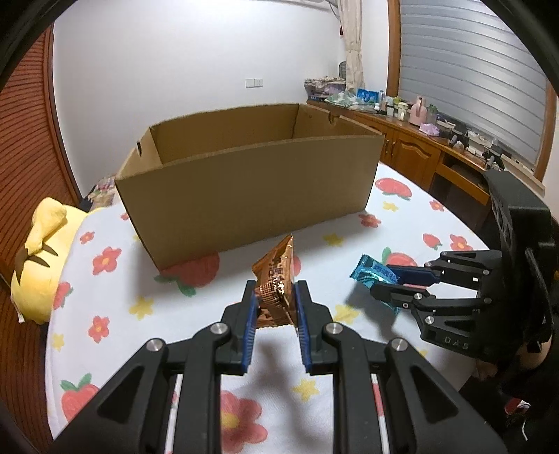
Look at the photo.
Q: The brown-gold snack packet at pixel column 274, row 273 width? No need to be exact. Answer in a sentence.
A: The brown-gold snack packet at pixel column 274, row 273 measures 21mm across.
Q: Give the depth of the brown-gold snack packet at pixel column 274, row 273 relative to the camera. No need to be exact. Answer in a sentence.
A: The brown-gold snack packet at pixel column 274, row 273 sits 119mm from the camera.
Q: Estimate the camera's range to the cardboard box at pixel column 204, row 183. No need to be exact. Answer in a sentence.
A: As far as I can tell, the cardboard box at pixel column 204, row 183 is 182mm from the camera.
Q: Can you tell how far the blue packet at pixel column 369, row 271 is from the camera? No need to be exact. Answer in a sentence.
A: Measured from the camera, the blue packet at pixel column 369, row 271 is 184mm away.
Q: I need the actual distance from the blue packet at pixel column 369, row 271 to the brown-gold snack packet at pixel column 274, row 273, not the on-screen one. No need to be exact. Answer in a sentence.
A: The blue packet at pixel column 369, row 271 and the brown-gold snack packet at pixel column 274, row 273 sit about 110mm from each other.
